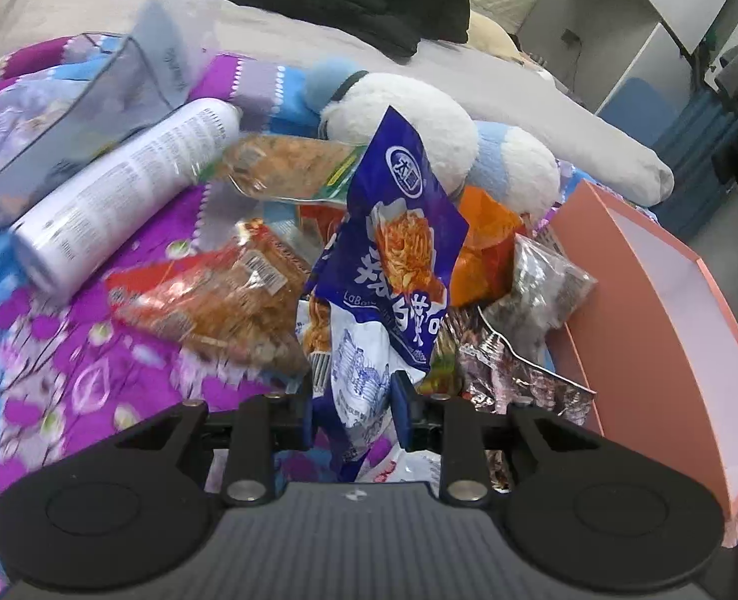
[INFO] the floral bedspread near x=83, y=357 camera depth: 157 mm
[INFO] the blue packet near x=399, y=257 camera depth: 159 mm
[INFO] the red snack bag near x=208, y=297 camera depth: 203 mm
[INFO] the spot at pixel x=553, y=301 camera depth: 263 mm
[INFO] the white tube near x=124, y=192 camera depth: 187 mm
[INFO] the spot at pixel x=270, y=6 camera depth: 417 mm
